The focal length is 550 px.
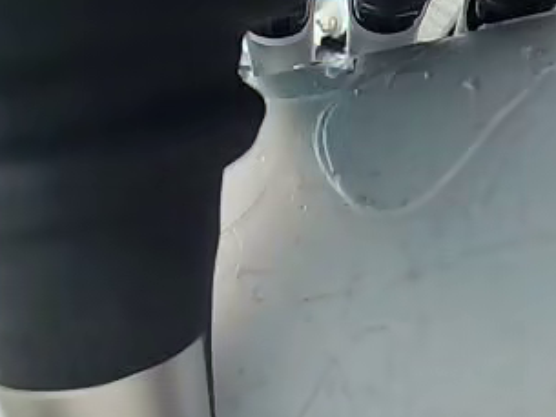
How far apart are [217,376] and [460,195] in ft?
0.146

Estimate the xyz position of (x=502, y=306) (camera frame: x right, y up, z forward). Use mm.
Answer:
(32, -14, 77)

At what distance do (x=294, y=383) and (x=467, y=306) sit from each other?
0.028 m

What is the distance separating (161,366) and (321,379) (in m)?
0.027

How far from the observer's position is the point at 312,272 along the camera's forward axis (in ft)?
0.270

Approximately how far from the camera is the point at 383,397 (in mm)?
79

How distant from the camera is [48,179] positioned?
53 millimetres

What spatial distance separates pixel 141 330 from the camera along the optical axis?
0.205 feet

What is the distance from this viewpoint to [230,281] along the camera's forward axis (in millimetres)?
84

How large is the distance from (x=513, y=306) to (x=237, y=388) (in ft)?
0.138

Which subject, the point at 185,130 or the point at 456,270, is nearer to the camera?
the point at 185,130

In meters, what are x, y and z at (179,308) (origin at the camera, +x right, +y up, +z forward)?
(-0.012, -0.012, 0.064)

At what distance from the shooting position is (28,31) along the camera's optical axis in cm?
4.8

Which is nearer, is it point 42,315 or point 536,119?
point 42,315

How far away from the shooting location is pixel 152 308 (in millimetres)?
62

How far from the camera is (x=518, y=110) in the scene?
82 mm

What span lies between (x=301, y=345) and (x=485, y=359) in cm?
2.7

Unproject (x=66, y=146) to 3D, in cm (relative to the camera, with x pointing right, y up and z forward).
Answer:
(-1.9, 0.5, 5.2)

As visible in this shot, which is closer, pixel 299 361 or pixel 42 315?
pixel 42 315

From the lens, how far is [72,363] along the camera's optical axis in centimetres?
6.2
